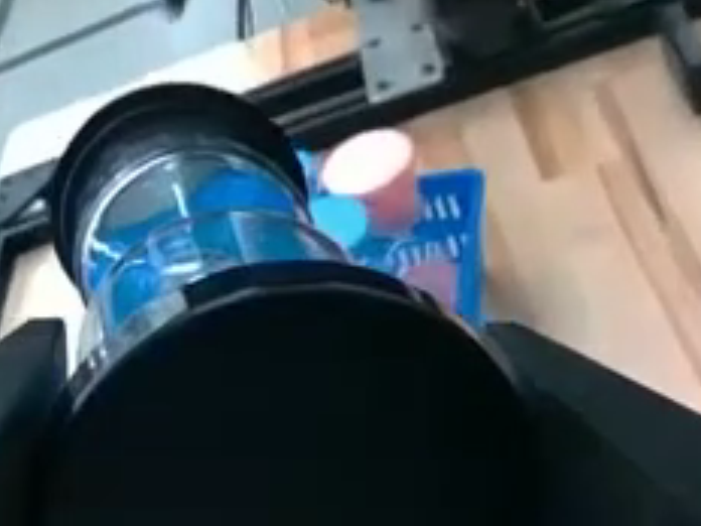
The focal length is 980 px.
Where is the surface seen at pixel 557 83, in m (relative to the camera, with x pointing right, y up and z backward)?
(0.135, 0.121, -0.678)

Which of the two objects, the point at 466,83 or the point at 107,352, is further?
the point at 466,83

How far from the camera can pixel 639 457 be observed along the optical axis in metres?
0.079

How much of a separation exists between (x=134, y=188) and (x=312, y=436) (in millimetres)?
58

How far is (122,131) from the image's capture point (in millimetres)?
151

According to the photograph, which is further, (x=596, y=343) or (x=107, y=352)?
(x=596, y=343)

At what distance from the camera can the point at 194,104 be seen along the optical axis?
0.503ft

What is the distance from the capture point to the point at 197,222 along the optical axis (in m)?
0.115

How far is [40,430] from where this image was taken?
8.7 cm

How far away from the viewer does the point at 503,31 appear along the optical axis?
63.3 centimetres

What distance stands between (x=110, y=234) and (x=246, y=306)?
0.048m

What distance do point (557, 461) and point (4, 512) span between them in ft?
0.158

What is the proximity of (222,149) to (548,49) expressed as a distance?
0.555 m

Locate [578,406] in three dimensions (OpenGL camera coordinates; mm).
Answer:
(19, -12, -89)

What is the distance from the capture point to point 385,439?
0.090 metres

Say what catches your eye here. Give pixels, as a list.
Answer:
- roll (179, 225)

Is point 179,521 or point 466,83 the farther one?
point 466,83

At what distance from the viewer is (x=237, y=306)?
0.083 m
